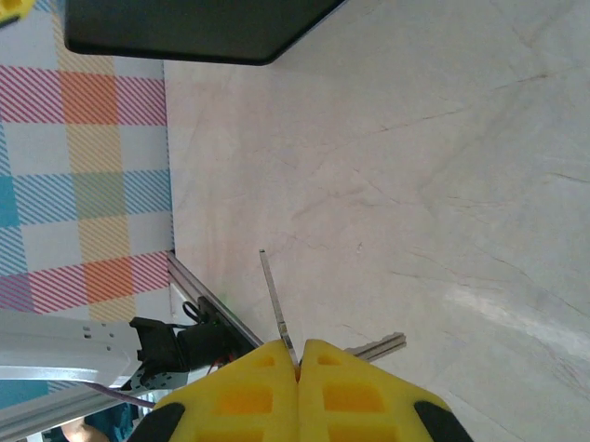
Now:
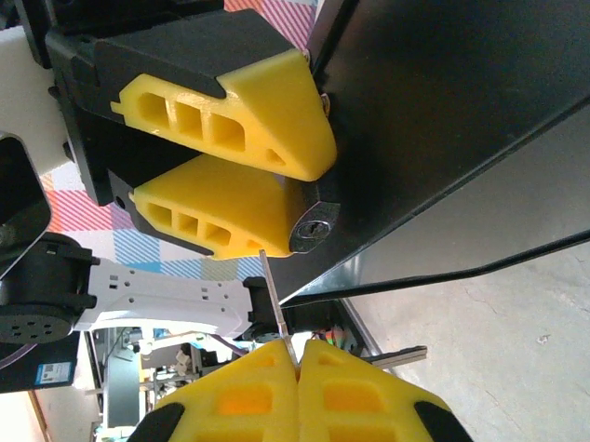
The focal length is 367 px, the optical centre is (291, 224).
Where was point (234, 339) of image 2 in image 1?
[121, 387]
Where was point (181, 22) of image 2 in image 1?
out of view
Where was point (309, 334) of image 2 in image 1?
[208, 370]
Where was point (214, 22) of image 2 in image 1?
out of view
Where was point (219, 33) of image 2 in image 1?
out of view
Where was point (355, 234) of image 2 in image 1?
moved
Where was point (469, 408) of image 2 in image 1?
hidden
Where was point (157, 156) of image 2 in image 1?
out of view
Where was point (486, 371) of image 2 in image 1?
[338, 306]
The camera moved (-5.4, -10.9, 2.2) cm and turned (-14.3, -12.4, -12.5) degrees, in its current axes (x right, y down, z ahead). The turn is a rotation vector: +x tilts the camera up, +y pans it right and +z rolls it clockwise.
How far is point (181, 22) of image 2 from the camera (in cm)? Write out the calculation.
Match in image 1: out of view, so can't triangulate
Depth ≈ 11.2 cm
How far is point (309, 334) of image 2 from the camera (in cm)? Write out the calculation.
Match in image 1: (208, 370)
Lens distortion: small
With the camera's turn undone = (208, 370) rotated by (14.3, 12.4, 12.5) degrees = (274, 258)
Shift in y = 258 - 334 = -76 px
Pixels from centre = 258 - 224 = 34 px
Depth = (focal length * move down - pixels from centre * move ahead) / shift = (367 * (-10.9) - 34 * 2.2) / (-76) = (-4000.3 - 74.8) / (-76) = -4075.1 / (-76) = 53.6 cm
